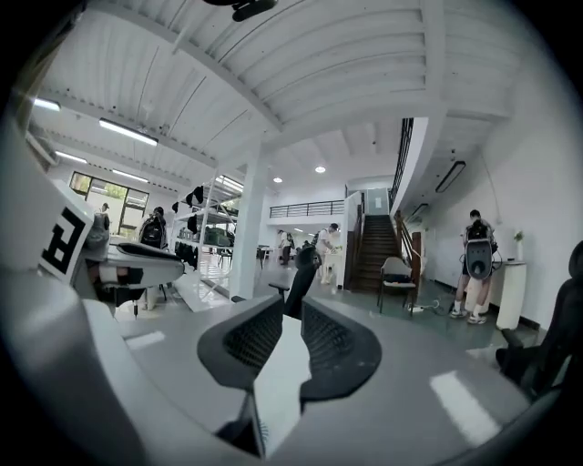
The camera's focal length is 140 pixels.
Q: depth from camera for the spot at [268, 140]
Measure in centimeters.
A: 182.3 cm
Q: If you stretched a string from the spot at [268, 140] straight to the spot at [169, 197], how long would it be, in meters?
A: 5.588 m
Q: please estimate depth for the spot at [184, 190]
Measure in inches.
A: 173.5 in
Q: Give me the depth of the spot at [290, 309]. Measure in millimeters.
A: 843 mm
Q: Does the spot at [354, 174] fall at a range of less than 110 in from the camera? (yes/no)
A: no
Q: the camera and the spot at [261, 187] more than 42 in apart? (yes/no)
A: yes
